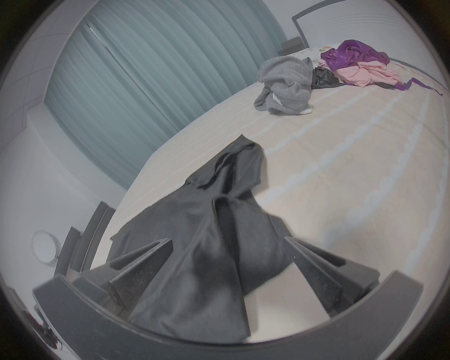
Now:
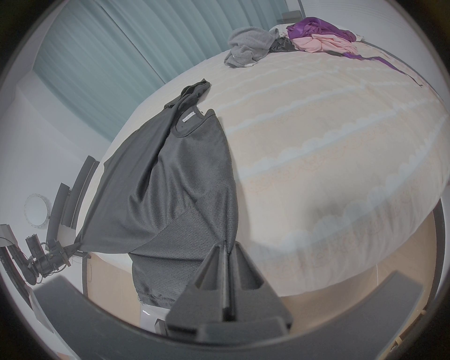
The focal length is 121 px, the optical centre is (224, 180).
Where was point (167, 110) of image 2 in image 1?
[191, 191]
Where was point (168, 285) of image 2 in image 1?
out of view
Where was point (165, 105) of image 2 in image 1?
[187, 179]
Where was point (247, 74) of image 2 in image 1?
[325, 134]
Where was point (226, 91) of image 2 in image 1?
[312, 174]
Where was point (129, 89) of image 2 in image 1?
[140, 135]
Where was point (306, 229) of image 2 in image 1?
out of view
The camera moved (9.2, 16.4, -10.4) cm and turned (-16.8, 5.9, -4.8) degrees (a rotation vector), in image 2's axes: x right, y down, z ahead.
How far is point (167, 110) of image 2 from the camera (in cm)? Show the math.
In image 1: (191, 191)
Lens distortion: too large to triangulate
Estimated depth ≈ 32.5 cm
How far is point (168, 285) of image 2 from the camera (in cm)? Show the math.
In image 1: out of view, so can't triangulate
Estimated depth ≈ 9.0 cm
